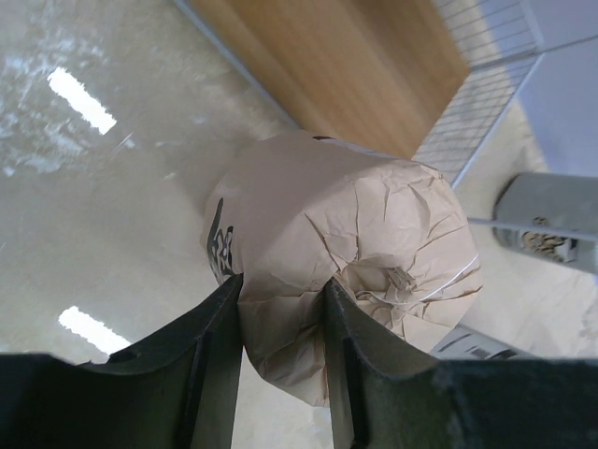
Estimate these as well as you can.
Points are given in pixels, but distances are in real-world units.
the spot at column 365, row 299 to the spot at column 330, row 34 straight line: 239 mm
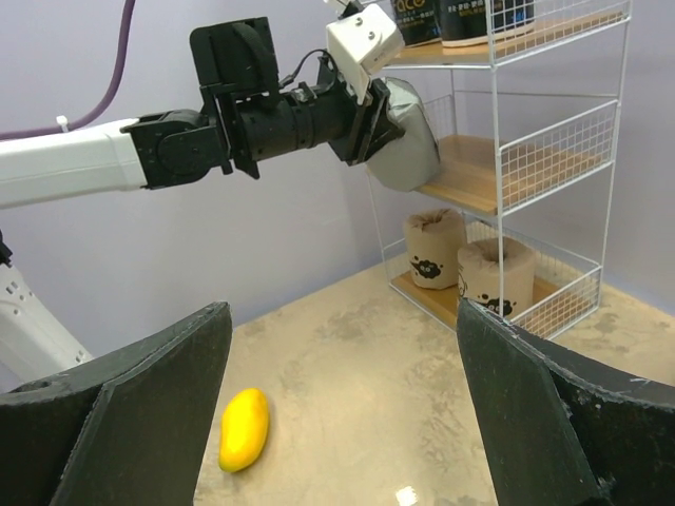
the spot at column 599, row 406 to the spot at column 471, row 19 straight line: 473 mm
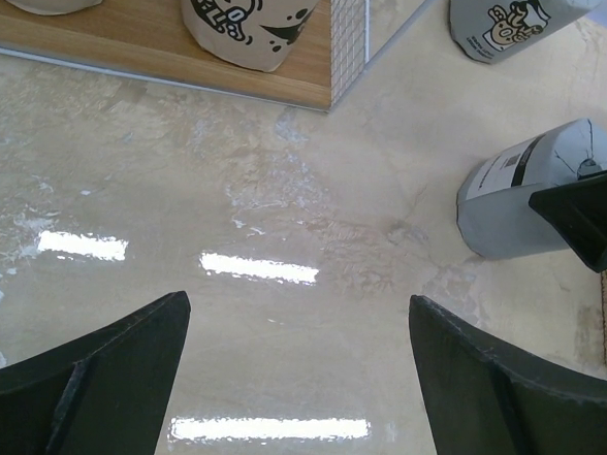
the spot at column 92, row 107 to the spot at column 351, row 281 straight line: 252 mm
